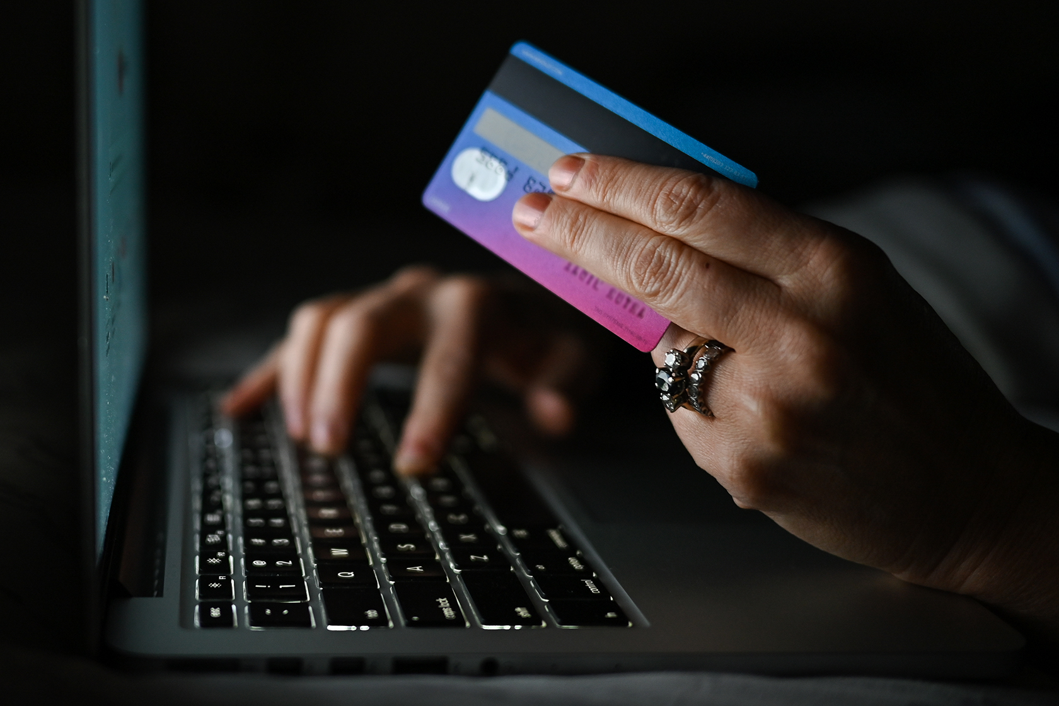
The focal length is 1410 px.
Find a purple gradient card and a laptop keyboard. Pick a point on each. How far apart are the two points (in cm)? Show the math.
Purple gradient card: at (524, 158), depth ≈ 39.8 cm
Laptop keyboard: at (380, 537), depth ≈ 39.5 cm
Difference across the image ≈ 11.4 cm
Depth difference = 39.8 - 39.5 = 0.3 cm
Straight-line distance = √(difference across the image² + depth difference²) = √(11.4² + 0.3²) = 11.4 cm
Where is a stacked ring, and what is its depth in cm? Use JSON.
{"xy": [688, 376], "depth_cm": 37.0}
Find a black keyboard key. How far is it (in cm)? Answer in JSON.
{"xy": [589, 613], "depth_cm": 35.3}
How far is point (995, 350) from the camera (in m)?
0.577
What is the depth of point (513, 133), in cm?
40.2
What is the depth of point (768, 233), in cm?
34.8
